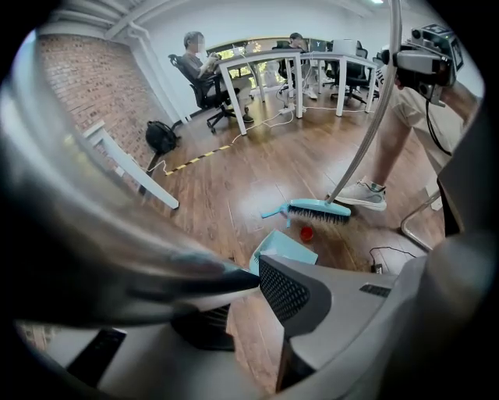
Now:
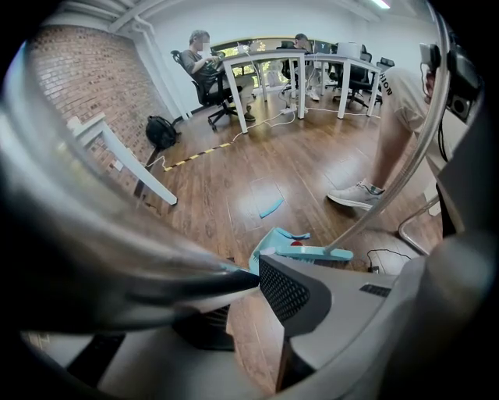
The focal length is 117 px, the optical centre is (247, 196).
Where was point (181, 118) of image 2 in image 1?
[180, 122]
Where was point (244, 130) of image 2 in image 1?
[243, 132]
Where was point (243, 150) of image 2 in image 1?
[243, 152]
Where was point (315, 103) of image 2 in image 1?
[313, 102]
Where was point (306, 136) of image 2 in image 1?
[305, 135]
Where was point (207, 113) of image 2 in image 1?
[205, 116]
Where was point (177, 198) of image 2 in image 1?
[179, 201]
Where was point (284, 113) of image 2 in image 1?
[282, 113]
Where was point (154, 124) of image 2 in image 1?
[154, 129]
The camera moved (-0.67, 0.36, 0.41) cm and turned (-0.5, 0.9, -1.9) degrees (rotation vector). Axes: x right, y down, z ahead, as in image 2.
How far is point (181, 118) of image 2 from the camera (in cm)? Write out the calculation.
Match in image 1: (180, 122)
Lens distortion: too large to triangulate
Depth ≈ 230.0 cm
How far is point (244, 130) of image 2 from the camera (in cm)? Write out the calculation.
Match in image 1: (243, 132)
Lens distortion: too large to triangulate
Depth ≈ 119.9 cm
